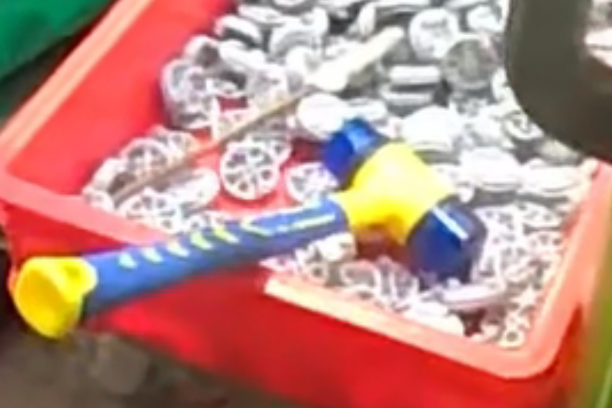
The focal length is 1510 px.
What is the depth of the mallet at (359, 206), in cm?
63.4
